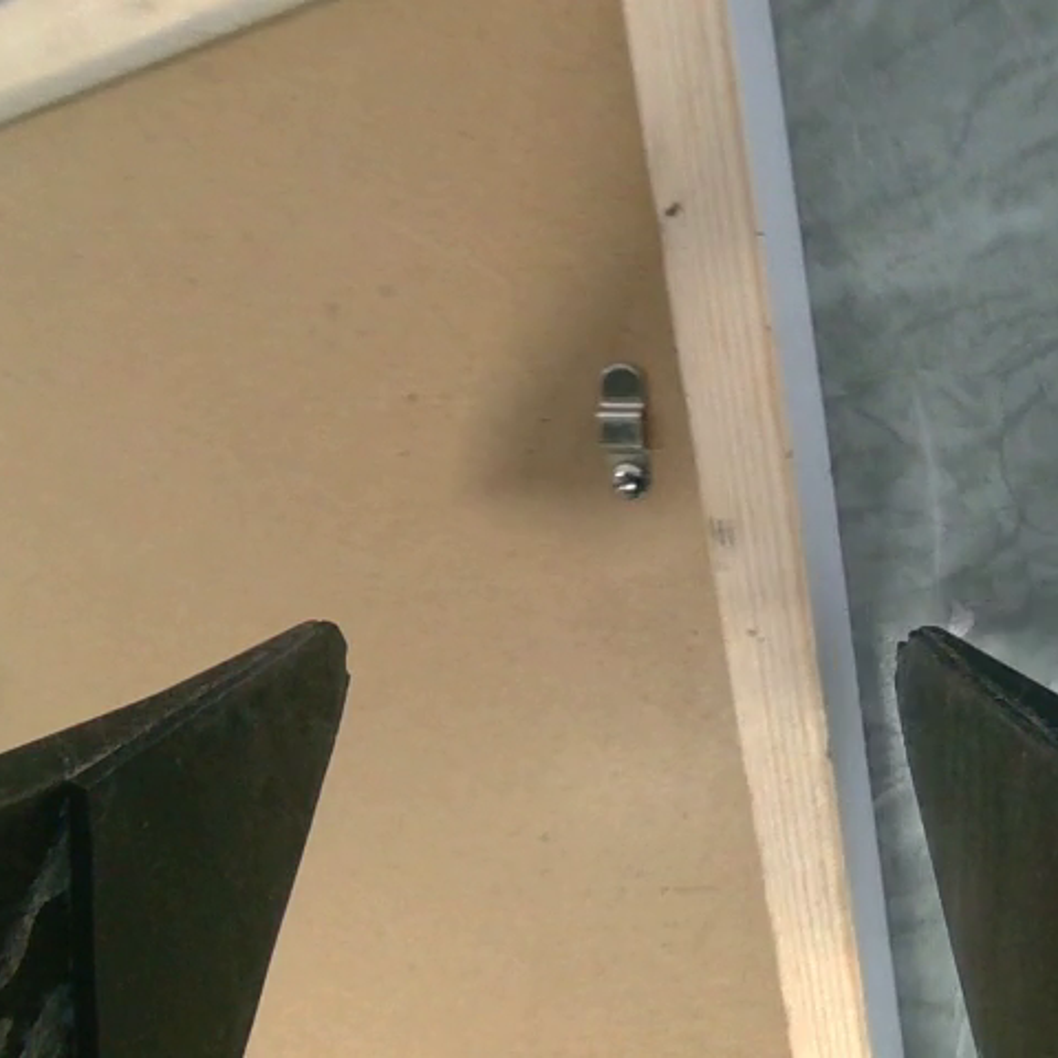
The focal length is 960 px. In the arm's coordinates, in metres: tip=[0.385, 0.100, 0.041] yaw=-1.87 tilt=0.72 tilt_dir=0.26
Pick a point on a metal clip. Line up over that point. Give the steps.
Metal clip: pixel (622, 384)
Where the gripper would land: (679, 598)
Gap right in the picture ≈ -0.012 m
Gap up in the picture ≈ 0.036 m
Picture right, in the arm's axes = (cos(yaw), sin(yaw)) = (cos(-1.87), sin(-1.87)) = (-0.295, -0.956)
Picture up, in the arm's axes = (-sin(yaw), cos(yaw)) = (0.956, -0.295)
Move = gap right * picture right + gap up * picture up = -0.012 * (-0.295, -0.956) + 0.036 * (0.956, -0.295) = (0.038, 0.001) m
New position = tip + move = (0.385, 0.100) + (0.038, 0.001) = (0.423, 0.101) m
Length of the move = sqrt(0.038^2 + 0.001^2) = 0.038 m
Lined up before moving (within 0.02 m)? 0.038 >= 0.02, so no
